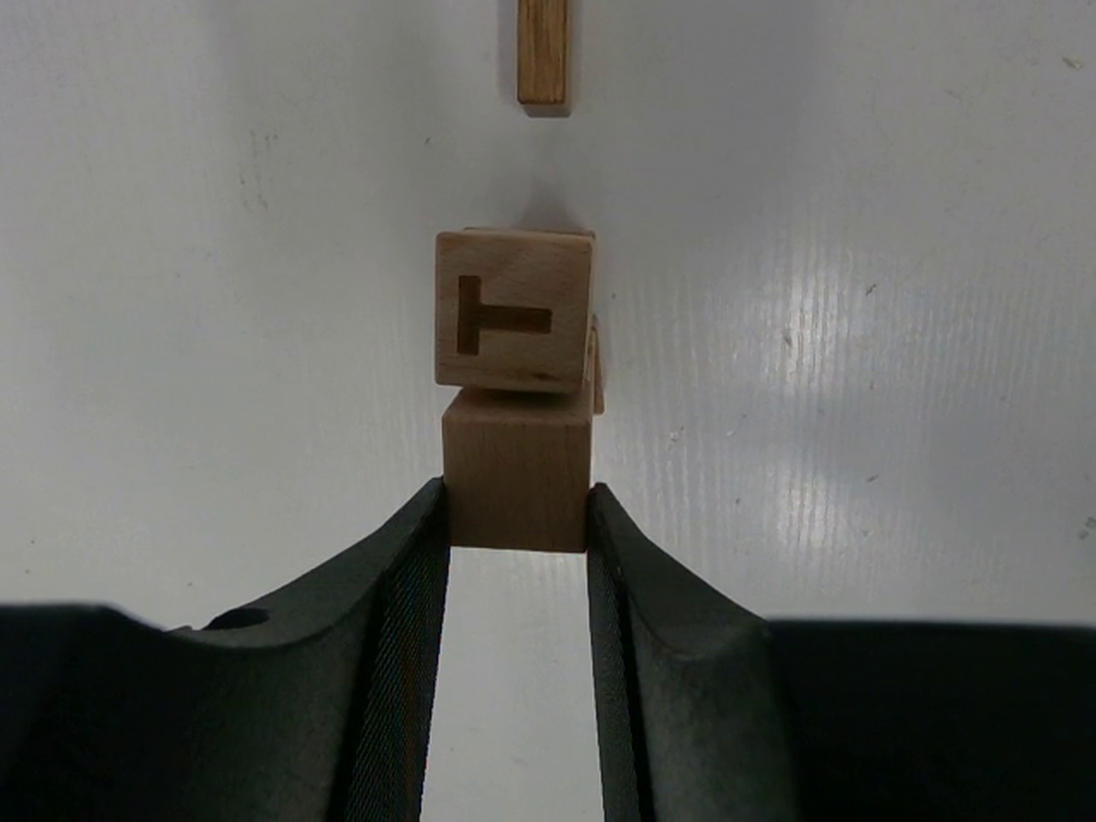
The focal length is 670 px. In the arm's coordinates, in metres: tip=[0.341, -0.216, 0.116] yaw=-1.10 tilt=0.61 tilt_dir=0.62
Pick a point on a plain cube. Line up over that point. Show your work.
Plain cube: pixel (518, 471)
Where the gripper would land: (518, 494)
Offset right in the picture ≈ 0.001 m
Offset up in the picture ≈ 0.008 m
Picture right, in the arm's axes = (cos(yaw), sin(yaw)) = (cos(-1.10), sin(-1.10)) = (0.454, -0.891)
Picture up, in the arm's axes = (-sin(yaw), cos(yaw)) = (0.891, 0.454)
Move = offset right * picture right + offset up * picture up = 0.001 * (0.454, -0.891) + 0.008 * (0.891, 0.454) = (0.008, 0.003) m
Goal = tip + move = (0.341, -0.216) + (0.008, 0.003) = (0.349, -0.213) m
Distance to move = sqrt(0.008^2 + 0.003^2) = 0.009 m
Lined up already (within 0.02 m)? 0.009 < 0.02, so yes
